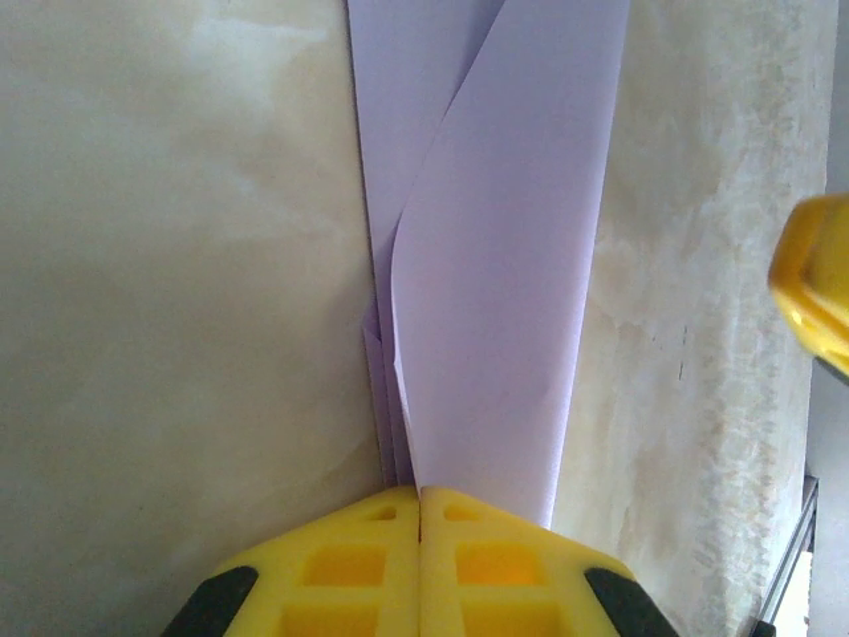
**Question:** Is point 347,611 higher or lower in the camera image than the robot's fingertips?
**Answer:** lower

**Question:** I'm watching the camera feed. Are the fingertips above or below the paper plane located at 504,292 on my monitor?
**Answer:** below

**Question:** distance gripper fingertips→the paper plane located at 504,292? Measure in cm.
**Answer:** 4.4

